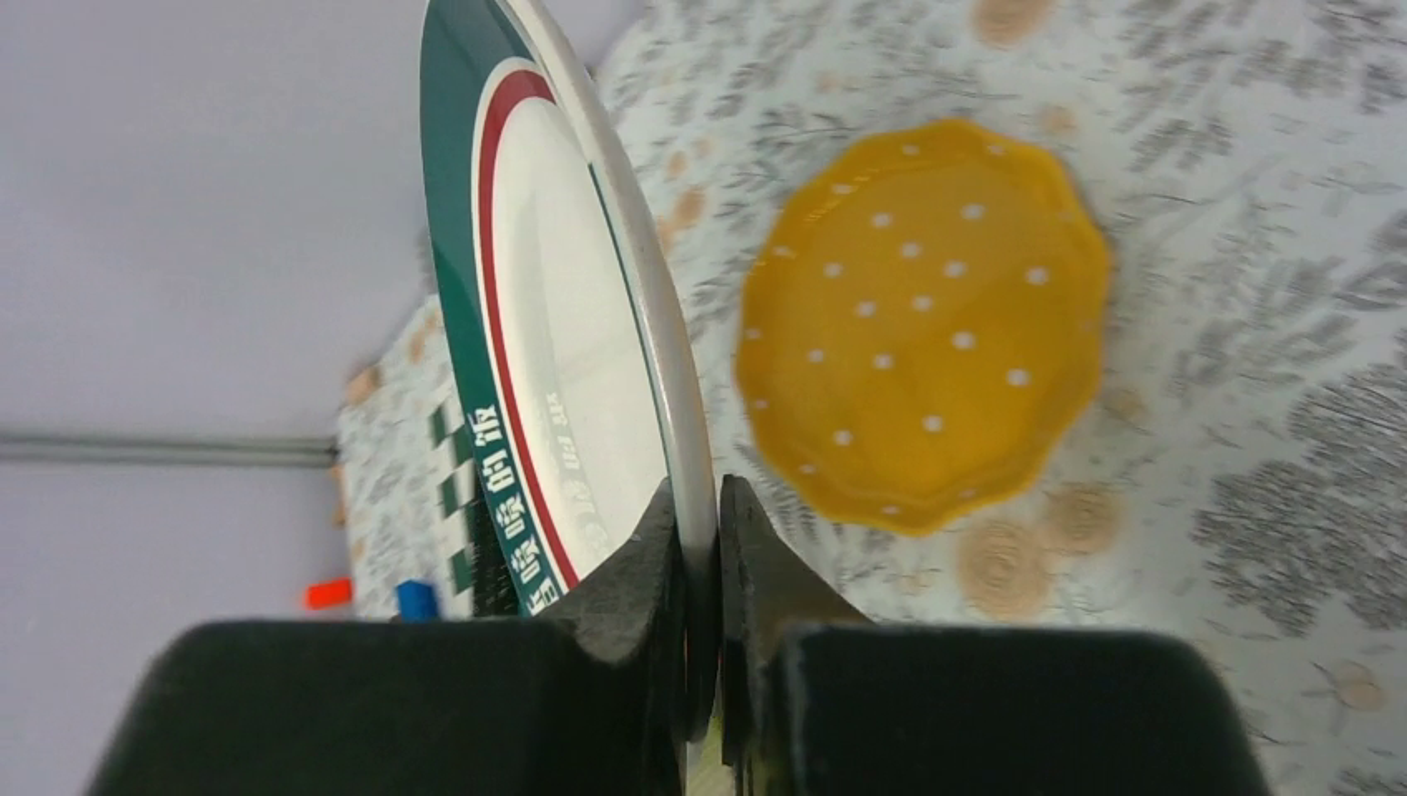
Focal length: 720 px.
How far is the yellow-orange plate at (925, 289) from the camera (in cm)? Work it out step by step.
Real span ≈ 19.2 cm
Edges: (899, 531), (945, 121)
Span in pixels = √((945 − 899)² + (531 − 121)²) = 413 px
Distance = focal length × real span ÷ span in pixels = 720 × 19.2 ÷ 413 = 33.5 cm
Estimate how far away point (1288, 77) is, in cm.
26.1
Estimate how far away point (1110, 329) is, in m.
0.29
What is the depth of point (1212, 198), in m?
0.27
